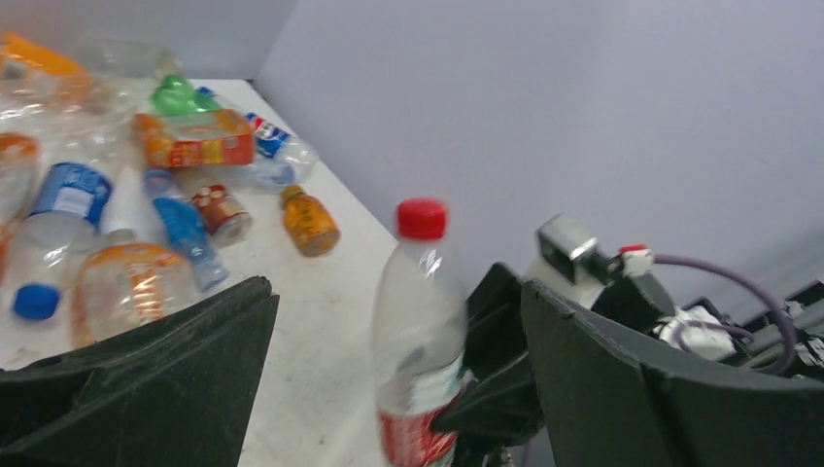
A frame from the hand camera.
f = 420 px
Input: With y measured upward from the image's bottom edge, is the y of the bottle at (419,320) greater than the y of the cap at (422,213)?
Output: No.
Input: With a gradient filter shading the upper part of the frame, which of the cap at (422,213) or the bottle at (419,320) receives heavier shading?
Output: The cap.
